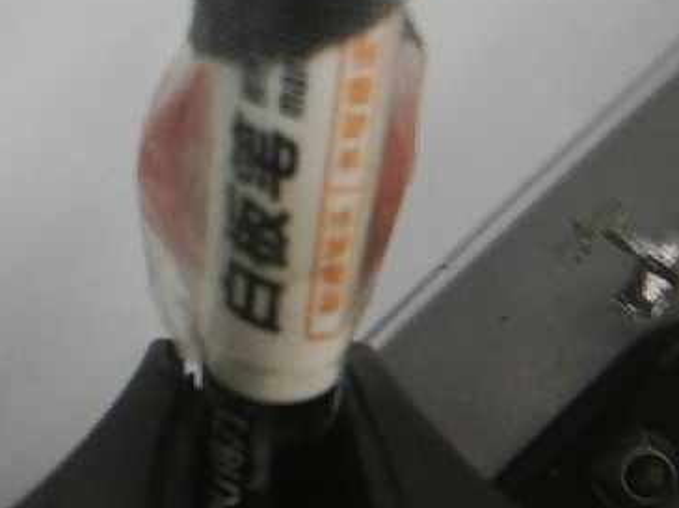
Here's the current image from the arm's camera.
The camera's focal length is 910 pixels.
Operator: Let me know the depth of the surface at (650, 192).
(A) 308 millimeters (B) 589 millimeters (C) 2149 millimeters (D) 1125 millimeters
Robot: (D) 1125 millimeters
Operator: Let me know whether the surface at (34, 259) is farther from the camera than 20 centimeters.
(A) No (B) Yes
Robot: (B) Yes
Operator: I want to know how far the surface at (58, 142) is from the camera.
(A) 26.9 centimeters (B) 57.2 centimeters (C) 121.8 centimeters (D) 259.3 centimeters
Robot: (A) 26.9 centimeters
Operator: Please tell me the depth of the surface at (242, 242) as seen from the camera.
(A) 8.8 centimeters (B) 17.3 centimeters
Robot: (A) 8.8 centimeters
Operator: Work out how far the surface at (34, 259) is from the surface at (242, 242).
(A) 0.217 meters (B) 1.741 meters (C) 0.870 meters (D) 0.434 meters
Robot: (A) 0.217 meters
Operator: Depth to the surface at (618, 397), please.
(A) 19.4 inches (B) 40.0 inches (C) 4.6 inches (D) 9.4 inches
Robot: (B) 40.0 inches
